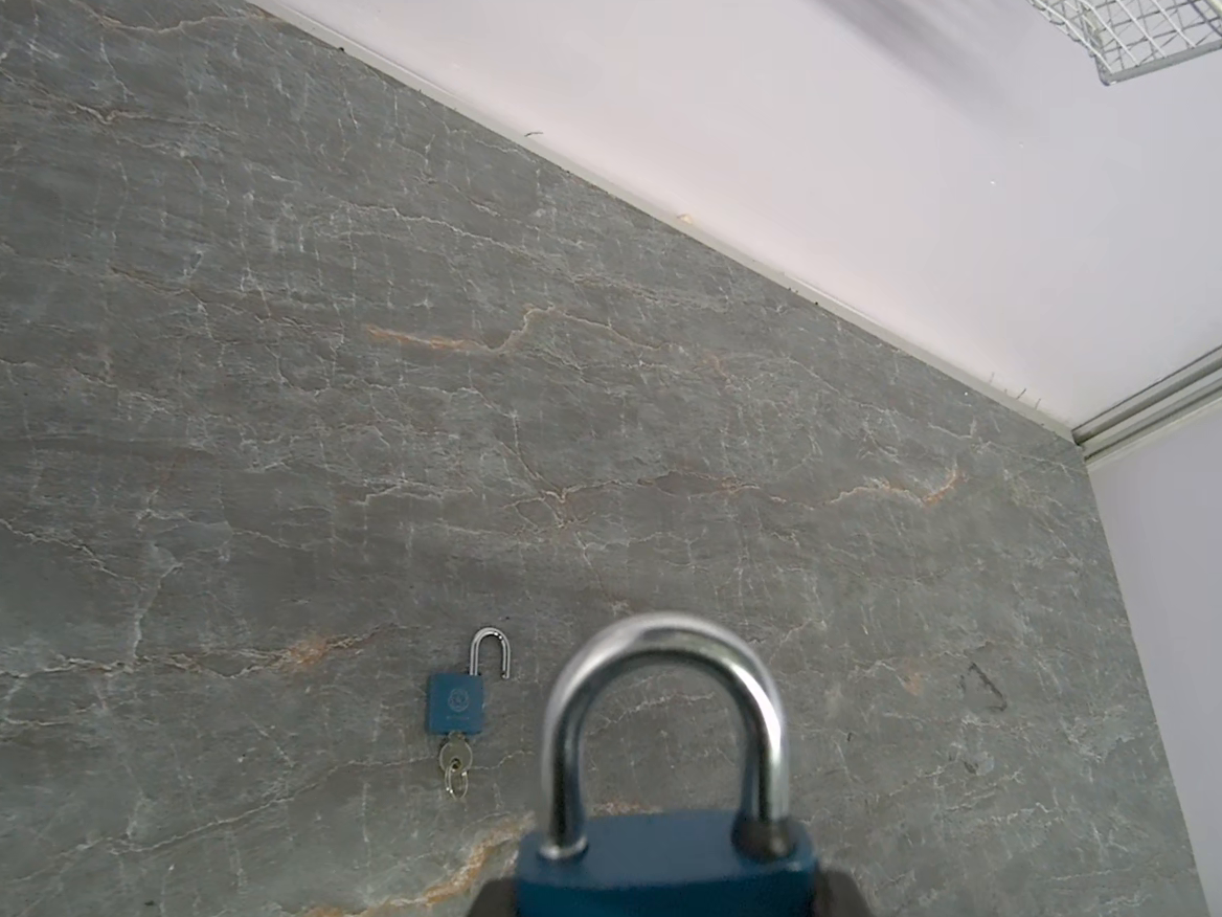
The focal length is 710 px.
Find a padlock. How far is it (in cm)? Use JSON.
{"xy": [670, 903], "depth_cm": 8.1}
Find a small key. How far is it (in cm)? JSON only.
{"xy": [453, 755], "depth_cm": 32.0}
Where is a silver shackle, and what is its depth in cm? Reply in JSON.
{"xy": [649, 638], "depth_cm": 9.0}
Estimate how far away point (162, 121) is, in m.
0.371
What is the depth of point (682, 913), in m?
0.081
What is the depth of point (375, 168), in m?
0.429
